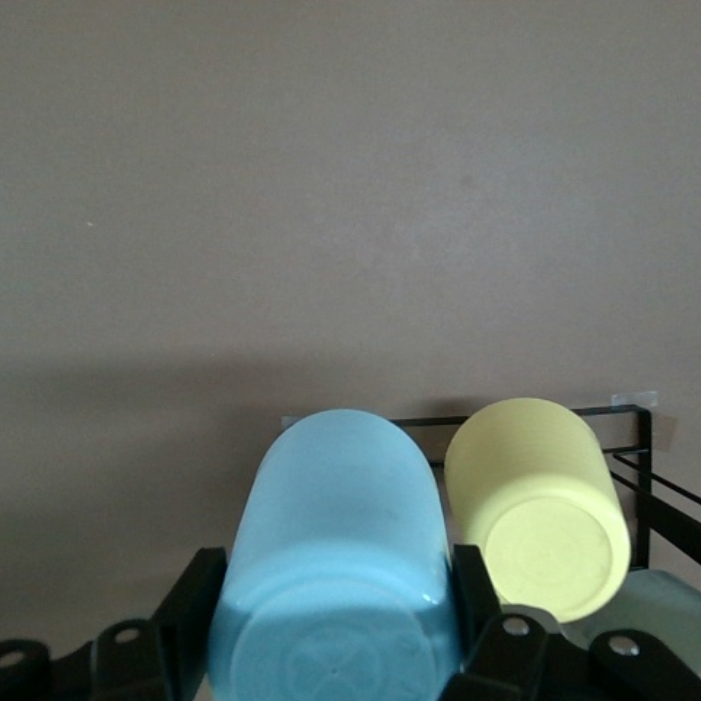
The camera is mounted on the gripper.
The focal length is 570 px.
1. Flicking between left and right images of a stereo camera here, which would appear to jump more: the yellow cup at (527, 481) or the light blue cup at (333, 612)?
The light blue cup.
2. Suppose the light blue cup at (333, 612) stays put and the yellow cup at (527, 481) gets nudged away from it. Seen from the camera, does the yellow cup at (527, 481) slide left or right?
Right.
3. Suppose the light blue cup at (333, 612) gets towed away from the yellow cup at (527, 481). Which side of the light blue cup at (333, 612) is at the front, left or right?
Left.
